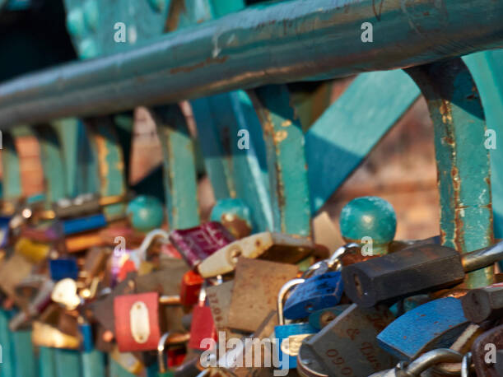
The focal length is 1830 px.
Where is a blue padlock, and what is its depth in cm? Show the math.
Position in the image: (425, 328)
Opposite edges: (382, 346), (463, 311)
Size in pixels = √((463 - 382)² + (346 - 311)²) = 88 px
True size ≈ 4.8 cm
Depth = focal length · true size / size in pixels = 1830 · 4.8 / 88 = 99.8 cm
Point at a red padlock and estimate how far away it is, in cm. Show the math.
Position in the image: (201, 241)
Opposite edges: (175, 246), (232, 235)
Size in pixels = √((232 - 175)² + (246 - 235)²) = 58 px
True size ≈ 4.2 cm
Depth = focal length · true size / size in pixels = 1830 · 4.2 / 58 = 132.5 cm
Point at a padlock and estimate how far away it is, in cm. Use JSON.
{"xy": [416, 272], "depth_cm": 99.6}
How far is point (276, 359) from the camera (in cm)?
112.5
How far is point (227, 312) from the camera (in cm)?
119.3
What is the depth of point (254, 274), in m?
1.182
